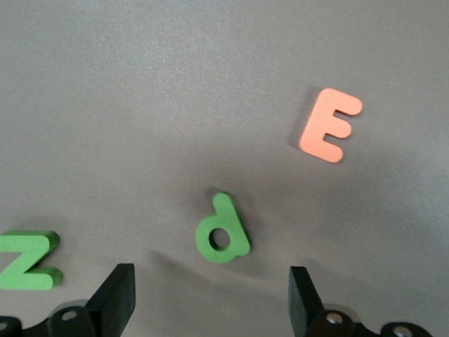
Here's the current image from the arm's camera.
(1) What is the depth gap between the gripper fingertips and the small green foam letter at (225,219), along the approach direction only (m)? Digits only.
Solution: 0.005
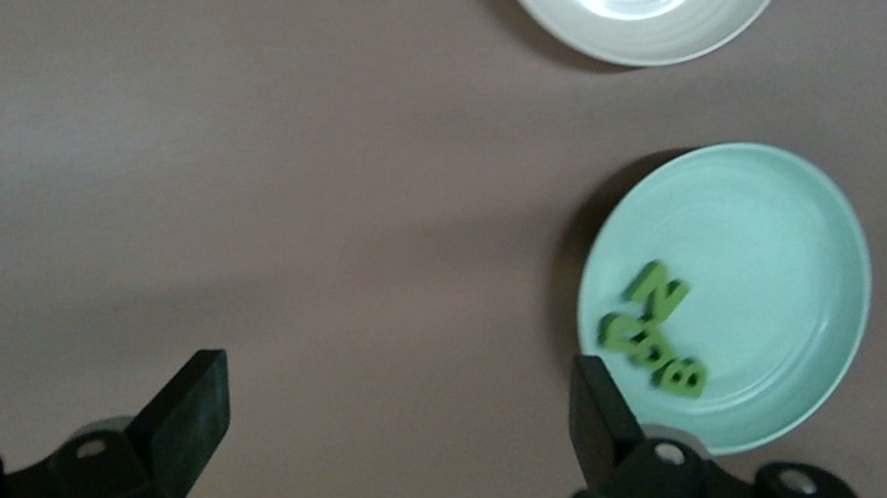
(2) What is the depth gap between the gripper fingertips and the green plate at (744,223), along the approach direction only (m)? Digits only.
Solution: 0.222
